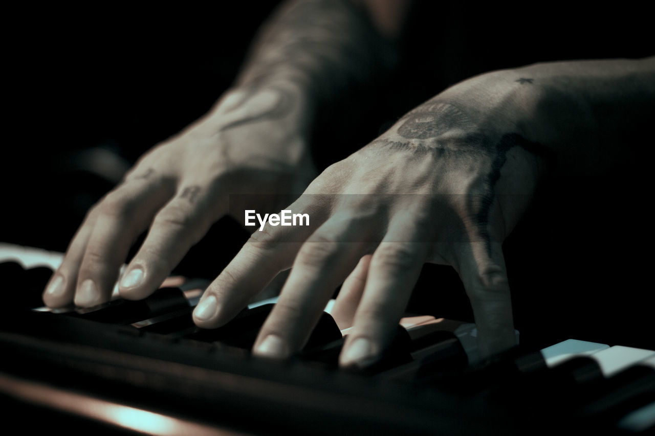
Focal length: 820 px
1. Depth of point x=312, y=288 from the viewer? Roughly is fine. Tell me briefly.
From the lens, point x=312, y=288 is about 416 mm away.
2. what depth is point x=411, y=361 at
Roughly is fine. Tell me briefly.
The z-distance from the camera to point x=411, y=361 is 383 mm.
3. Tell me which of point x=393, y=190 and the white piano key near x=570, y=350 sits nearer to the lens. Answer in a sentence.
In the depth comparison of point x=393, y=190 and the white piano key near x=570, y=350, the closer one is the white piano key near x=570, y=350.
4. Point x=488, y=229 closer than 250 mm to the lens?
No.
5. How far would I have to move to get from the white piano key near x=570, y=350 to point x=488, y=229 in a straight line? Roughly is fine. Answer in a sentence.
The estimated distance from point x=488, y=229 to the white piano key near x=570, y=350 is 81 mm.
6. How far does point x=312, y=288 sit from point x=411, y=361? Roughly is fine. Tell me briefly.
The 3D distance between point x=411, y=361 and point x=312, y=288 comes to 66 mm.
